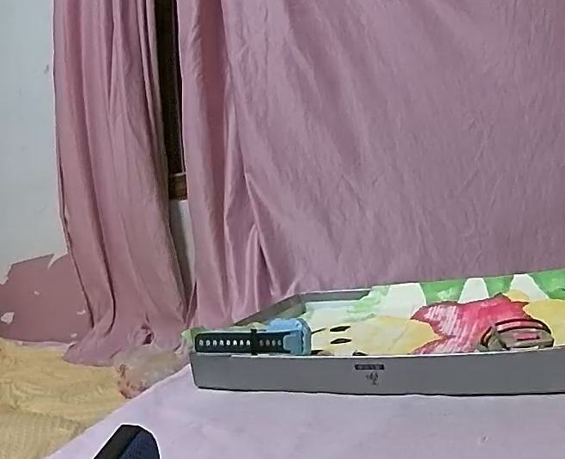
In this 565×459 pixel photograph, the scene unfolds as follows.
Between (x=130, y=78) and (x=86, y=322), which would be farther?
(x=86, y=322)

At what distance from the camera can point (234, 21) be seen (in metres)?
1.342

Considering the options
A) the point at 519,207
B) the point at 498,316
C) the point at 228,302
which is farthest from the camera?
the point at 228,302

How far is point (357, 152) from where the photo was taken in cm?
125.7

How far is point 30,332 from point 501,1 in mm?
2249

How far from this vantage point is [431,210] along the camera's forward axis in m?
1.194

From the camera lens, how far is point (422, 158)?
1.205 metres

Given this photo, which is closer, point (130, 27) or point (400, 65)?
point (400, 65)

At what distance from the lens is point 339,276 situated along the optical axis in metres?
1.229

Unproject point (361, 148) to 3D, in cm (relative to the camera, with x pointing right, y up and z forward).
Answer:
(18.5, 19.6, 125.4)

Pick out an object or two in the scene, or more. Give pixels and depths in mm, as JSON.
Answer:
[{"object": "blue watch", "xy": [255, 340], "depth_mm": 437}, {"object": "grey tray", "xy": [387, 373], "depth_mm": 371}]

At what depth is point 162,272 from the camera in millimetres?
1703

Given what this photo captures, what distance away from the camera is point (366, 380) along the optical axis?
380mm

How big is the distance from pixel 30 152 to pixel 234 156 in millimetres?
1188

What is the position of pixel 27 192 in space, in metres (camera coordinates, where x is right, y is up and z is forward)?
(-1.100, 0.177, 2.083)

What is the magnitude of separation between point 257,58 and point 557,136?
76.4 centimetres

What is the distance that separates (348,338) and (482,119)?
2.676ft

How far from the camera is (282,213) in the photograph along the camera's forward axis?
127.9cm
